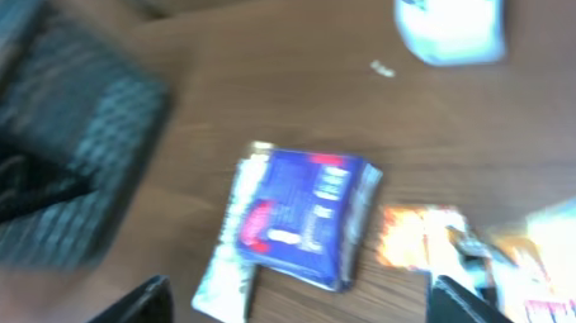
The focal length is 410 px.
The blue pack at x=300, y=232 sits 0.308 metres from the gripper's fingertips.
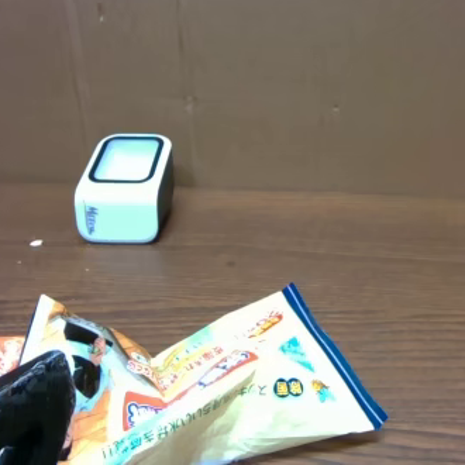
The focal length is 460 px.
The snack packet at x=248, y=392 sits 0.191 metres from the gripper's fingertips.
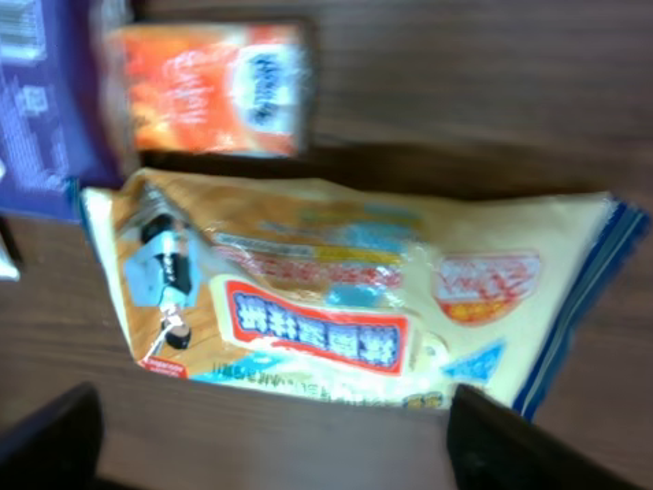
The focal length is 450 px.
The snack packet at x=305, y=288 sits 0.102 metres from the gripper's fingertips.
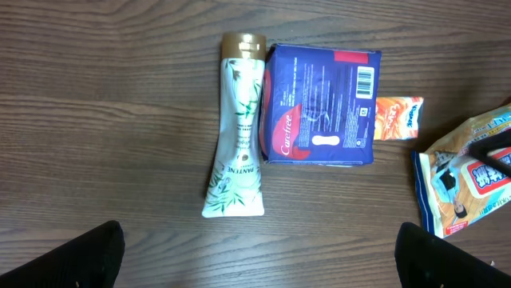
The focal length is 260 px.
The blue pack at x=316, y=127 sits 0.194 metres from the gripper's fingertips.
